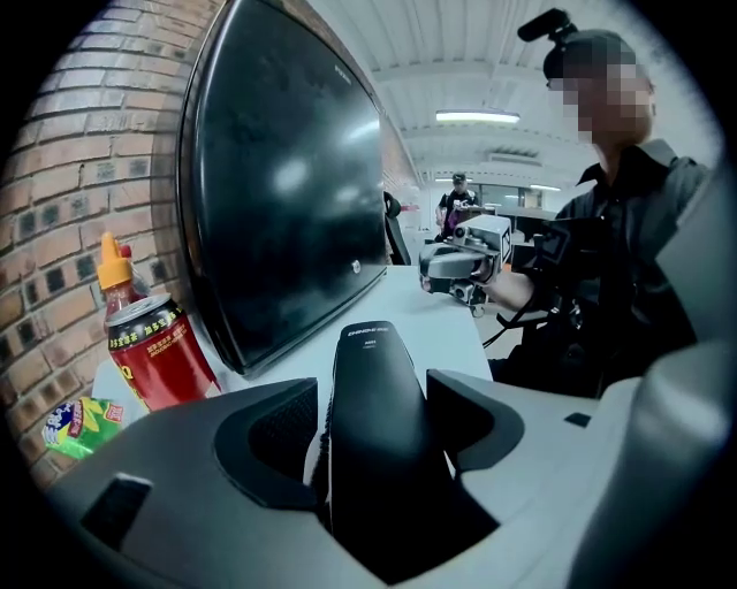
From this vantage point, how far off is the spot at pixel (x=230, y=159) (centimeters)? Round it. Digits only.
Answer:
10
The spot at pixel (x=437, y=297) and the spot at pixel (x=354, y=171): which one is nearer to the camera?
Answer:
spot at pixel (x=354, y=171)
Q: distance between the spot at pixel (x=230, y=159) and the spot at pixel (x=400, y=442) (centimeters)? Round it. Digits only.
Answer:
22
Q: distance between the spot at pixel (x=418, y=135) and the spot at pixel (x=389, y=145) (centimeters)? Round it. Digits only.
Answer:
175
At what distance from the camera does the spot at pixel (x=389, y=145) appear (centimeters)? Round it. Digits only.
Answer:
175
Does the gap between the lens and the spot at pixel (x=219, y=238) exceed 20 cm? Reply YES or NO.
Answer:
NO
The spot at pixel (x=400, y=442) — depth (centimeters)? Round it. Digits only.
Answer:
6
